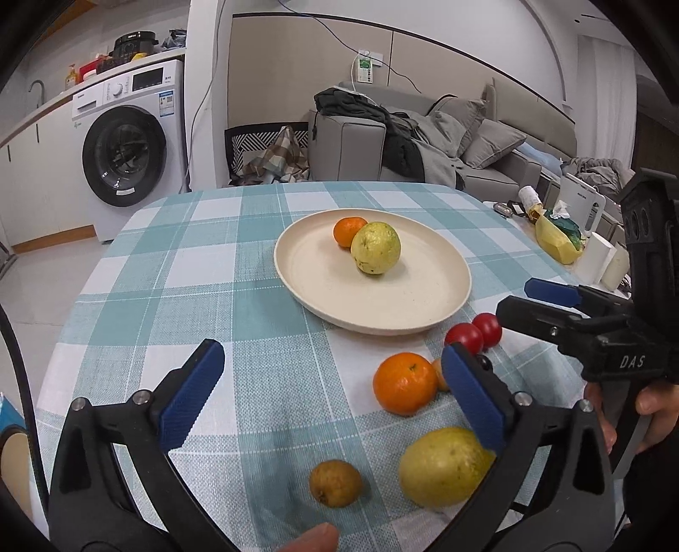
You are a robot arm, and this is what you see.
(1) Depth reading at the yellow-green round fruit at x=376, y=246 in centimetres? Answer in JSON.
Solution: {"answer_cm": 24.1}
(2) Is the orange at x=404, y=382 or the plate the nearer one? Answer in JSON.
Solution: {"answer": "orange"}
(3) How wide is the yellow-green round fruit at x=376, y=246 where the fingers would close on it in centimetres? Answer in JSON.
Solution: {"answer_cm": 4.8}
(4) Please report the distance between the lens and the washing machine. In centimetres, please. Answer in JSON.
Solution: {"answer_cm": 100.6}
